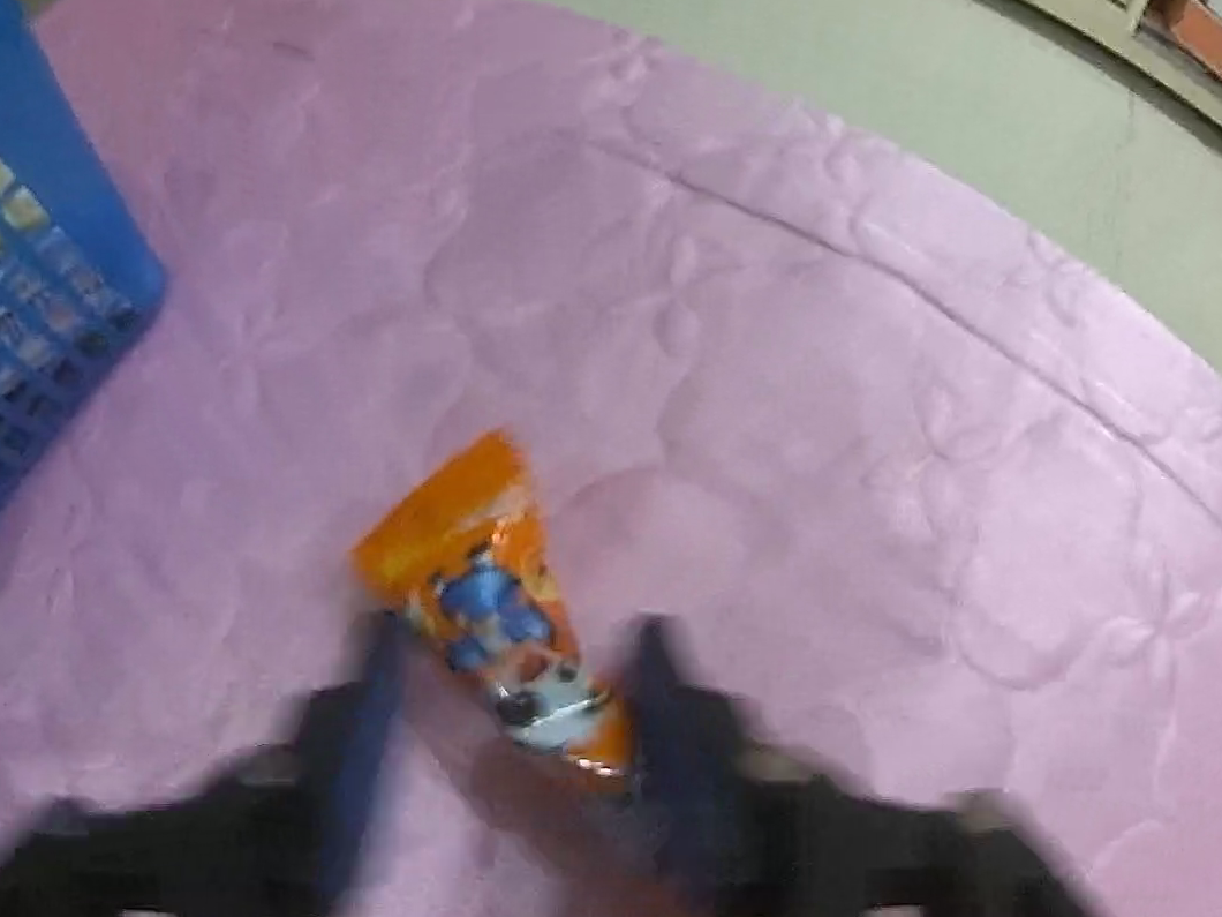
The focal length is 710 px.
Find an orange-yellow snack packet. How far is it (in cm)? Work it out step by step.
Location: (458, 560)
Endpoints: (417, 489), (628, 715)
Span in the image = sqrt((628 - 417)^2 + (715 - 489)^2) = 309 px
Real span ≈ 5.1 cm
Depth = focal length * real span / span in the image = 710 * 5.1 / 309 = 11.7 cm
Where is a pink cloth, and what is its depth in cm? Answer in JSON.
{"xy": [938, 502], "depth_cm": 12.6}
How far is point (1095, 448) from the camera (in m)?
0.123
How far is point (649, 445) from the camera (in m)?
0.141
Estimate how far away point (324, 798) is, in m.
0.076
